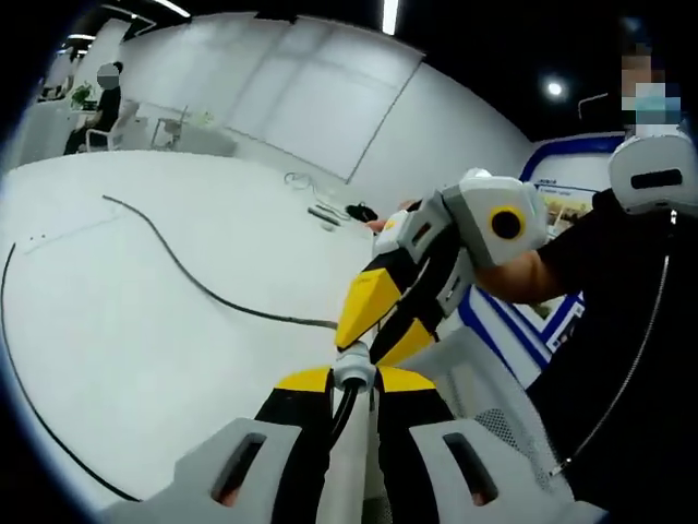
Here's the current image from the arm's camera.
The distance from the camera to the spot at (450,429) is 5.4cm.
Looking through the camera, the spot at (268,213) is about 76.5cm away.
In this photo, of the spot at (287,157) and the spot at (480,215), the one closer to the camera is the spot at (480,215).
